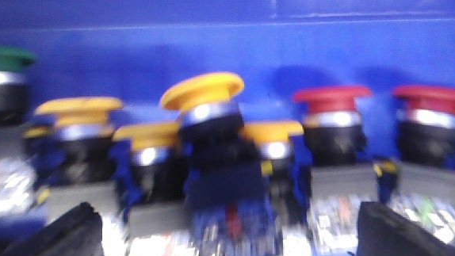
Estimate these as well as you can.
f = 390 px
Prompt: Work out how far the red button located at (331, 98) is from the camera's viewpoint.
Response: Approx. 7.3 inches

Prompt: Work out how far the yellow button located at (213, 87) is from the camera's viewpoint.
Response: Approx. 6.4 inches

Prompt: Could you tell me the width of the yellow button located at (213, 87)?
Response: Approx. 0.5 inches

